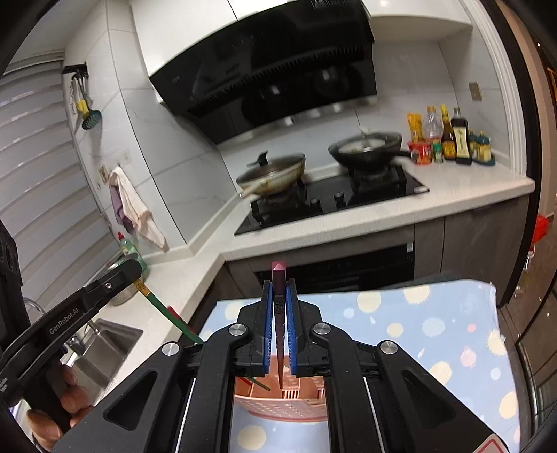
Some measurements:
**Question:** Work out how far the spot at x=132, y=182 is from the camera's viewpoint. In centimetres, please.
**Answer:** 69.7cm from the camera.

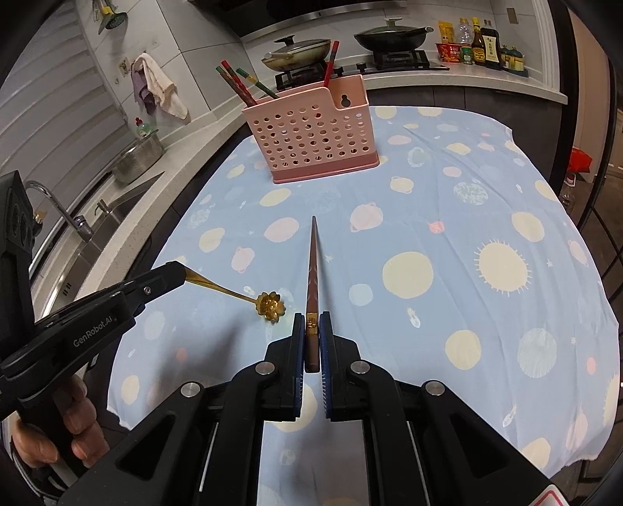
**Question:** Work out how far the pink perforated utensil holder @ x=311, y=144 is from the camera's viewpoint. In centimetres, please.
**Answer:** 33.6cm from the camera.

